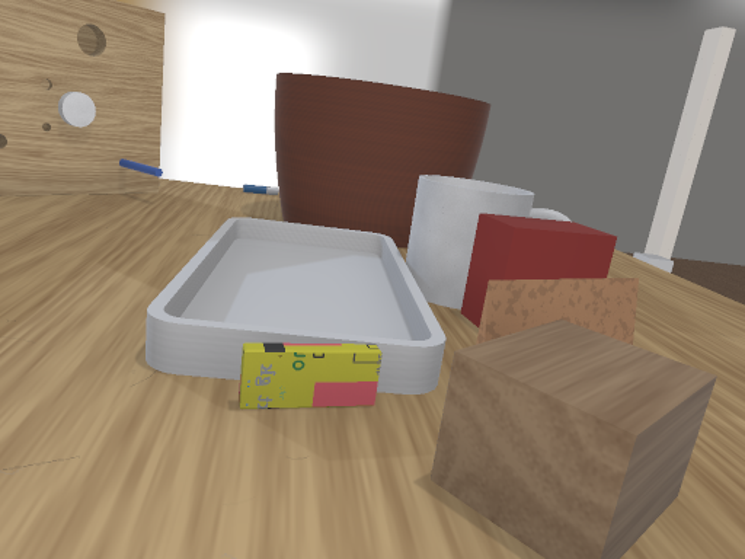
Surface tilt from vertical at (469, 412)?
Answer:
0°.
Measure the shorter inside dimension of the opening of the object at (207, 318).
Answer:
11.7 centimeters.
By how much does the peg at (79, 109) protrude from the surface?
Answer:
0.8 centimeters.
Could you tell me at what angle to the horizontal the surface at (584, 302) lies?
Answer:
79°.
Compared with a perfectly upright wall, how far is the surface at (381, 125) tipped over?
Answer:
4°.
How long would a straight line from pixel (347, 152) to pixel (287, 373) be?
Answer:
31.3 centimeters.
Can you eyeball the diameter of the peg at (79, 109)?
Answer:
3.2 centimeters.
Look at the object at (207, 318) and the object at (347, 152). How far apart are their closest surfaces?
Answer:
4.6 centimeters.
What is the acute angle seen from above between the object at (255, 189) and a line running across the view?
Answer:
18°.
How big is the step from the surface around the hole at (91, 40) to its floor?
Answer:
1.6 centimeters.
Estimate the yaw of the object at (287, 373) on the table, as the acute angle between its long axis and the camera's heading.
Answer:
71°.
